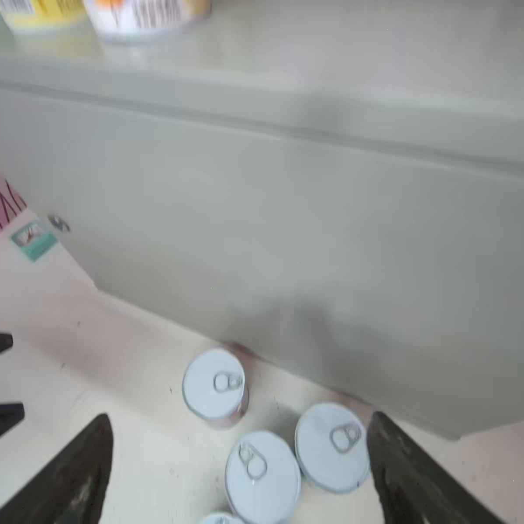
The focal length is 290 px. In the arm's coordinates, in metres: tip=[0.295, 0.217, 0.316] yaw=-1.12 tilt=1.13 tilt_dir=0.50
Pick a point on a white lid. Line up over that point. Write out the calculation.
White lid: at (262, 466)
Going straight down, the gripper lands at: (257, 477)
Offset right in the picture ~ 0.005 m
Offset up in the picture ~ 0.009 m
Picture right, in the arm's axes = (cos(yaw), sin(yaw)) = (cos(-1.12), sin(-1.12)) = (0.436, -0.900)
Picture up, in the arm's axes = (-sin(yaw), cos(yaw)) = (0.900, 0.436)
Move = offset right * picture right + offset up * picture up = 0.005 * (0.436, -0.900) + 0.009 * (0.900, 0.436) = (0.010, -0.001) m
New position = tip + move = (0.295, 0.217) + (0.010, -0.001) = (0.305, 0.216) m
Distance to move = sqrt(0.010**2 + (-0.001)**2) = 0.010 m
Lined up to begin with (within 0.02 m)? 0.010 < 0.02, so yes
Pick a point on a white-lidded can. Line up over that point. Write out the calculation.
White-lidded can: at (215, 391)
Going straight down, the gripper lands at: (257, 477)
Offset right in the picture ~ -0.044 m
Offset up in the picture ~ 0.077 m
Picture right, in the arm's axes = (cos(yaw), sin(yaw)) = (cos(-1.12), sin(-1.12)) = (0.436, -0.900)
Picture up, in the arm's axes = (-sin(yaw), cos(yaw)) = (0.900, 0.436)
Move = offset right * picture right + offset up * picture up = -0.044 * (0.436, -0.900) + 0.077 * (0.900, 0.436) = (0.050, 0.073) m
New position = tip + move = (0.295, 0.217) + (0.050, 0.073) = (0.345, 0.290) m
Distance to move = sqrt(0.050**2 + 0.073**2) = 0.088 m
Lined up to begin with (within 0.02 m)? 0.088 >= 0.02, so no
